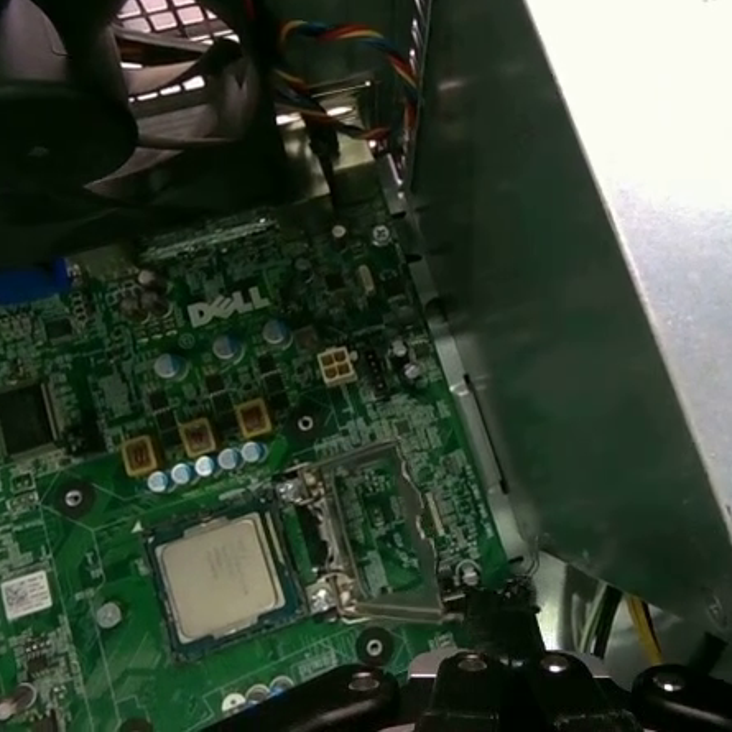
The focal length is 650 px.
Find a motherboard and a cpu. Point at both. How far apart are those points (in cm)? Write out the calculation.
Motherboard: pixel (84, 487), depth: about 20.6 cm
Cpu: pixel (222, 578), depth: about 20.0 cm
Gap in the image plane: about 5.3 cm
Depth gap = 20.6 - 20.0 = 0.6 cm
Total distance = sqrt(gap in the image plane^2 + depth gap^2) = sqrt(5.3^2 + 0.6^2) = 5.3 cm
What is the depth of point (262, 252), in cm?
22.8
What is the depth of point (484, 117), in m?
0.13
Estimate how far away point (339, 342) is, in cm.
22.5
